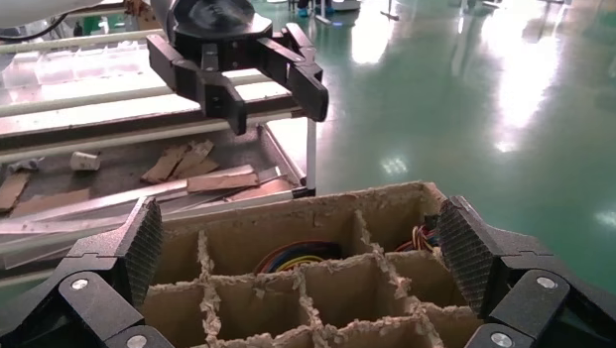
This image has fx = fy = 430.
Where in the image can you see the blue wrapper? I can't see the blue wrapper here.
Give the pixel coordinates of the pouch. The camera can't see the pouch from here.
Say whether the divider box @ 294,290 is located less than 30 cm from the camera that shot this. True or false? False.
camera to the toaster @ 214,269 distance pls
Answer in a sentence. I don't see any toaster in this image.
